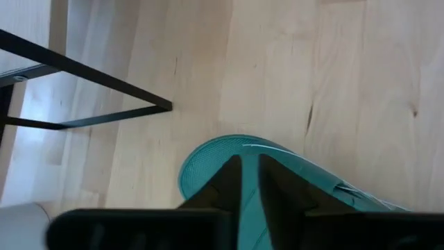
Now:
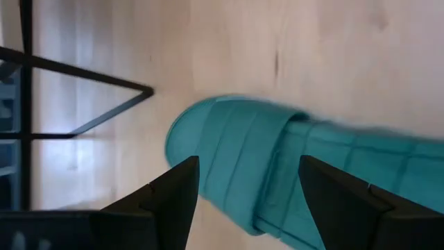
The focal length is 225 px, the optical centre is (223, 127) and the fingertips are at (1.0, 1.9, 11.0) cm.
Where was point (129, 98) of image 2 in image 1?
[139, 107]
